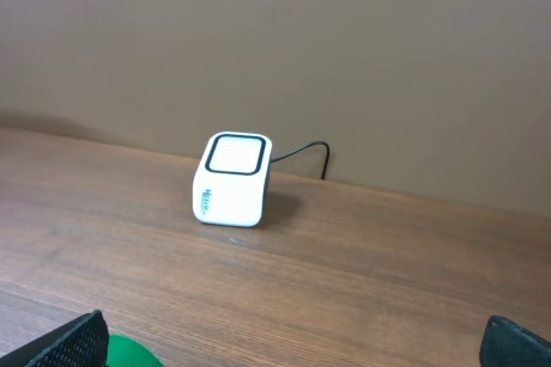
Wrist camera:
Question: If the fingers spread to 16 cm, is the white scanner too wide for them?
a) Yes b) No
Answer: b)

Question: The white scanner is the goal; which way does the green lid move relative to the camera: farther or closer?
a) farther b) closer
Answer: a)

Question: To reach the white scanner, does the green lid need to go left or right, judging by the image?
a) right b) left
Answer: a)

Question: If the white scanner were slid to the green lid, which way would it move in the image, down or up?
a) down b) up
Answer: a)

